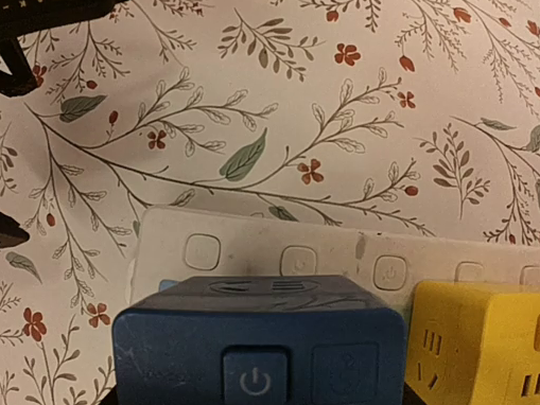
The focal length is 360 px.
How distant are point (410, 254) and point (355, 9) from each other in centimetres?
16.3

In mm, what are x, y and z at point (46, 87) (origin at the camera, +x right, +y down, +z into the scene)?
(-149, -77, 201)

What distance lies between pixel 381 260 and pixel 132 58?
18.6 cm

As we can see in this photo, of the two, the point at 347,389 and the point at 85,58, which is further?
the point at 85,58

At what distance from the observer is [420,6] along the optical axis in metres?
0.216

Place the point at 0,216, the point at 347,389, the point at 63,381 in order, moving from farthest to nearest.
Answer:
1. the point at 63,381
2. the point at 0,216
3. the point at 347,389

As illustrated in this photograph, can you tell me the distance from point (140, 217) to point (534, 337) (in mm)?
186

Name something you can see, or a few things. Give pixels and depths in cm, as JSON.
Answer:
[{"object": "long white plastic power strip", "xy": [338, 253], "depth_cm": 15.5}, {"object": "flower-pattern table cloth", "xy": [264, 82], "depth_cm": 20.2}, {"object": "blue cube-shaped plastic plug", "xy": [259, 363], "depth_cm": 6.3}, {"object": "yellow cube-shaped plastic adapter", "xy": [498, 357], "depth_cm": 8.9}]

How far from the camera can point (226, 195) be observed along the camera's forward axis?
0.190 m

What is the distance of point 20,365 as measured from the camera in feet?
0.554

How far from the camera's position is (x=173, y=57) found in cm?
20.5

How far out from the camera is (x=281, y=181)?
191mm

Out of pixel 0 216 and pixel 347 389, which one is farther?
pixel 0 216

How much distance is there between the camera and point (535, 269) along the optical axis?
0.150 metres

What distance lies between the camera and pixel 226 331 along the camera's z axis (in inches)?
2.55

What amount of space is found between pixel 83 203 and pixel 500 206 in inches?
9.71

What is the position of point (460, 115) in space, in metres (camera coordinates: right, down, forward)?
(0.120, -0.054, 0.201)

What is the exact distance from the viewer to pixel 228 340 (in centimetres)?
6.5
